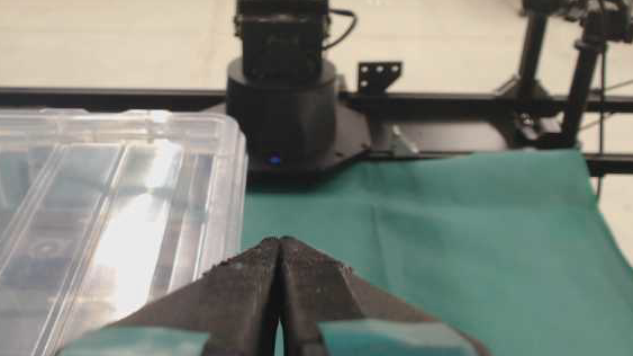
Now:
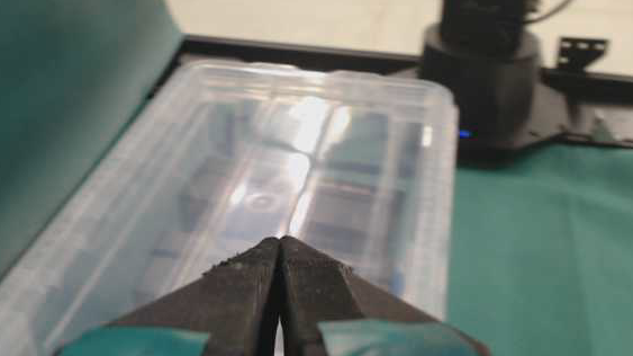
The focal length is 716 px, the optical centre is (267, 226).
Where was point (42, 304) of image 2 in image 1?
out of view
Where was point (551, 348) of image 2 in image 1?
hidden
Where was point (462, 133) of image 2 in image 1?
[272, 160]
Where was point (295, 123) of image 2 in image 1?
[87, 166]
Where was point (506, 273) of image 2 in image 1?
hidden
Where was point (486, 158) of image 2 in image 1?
[297, 181]
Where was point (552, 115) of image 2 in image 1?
[355, 135]
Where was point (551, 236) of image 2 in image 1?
[360, 248]
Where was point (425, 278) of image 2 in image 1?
hidden
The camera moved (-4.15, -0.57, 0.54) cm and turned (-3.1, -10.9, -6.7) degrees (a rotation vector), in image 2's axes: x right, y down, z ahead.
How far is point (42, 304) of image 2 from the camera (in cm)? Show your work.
In image 1: out of view, so can't triangulate
Depth ~ 33.3 cm
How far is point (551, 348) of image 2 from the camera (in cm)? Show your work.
In image 1: hidden, so can't triangulate
Depth ~ 51.5 cm
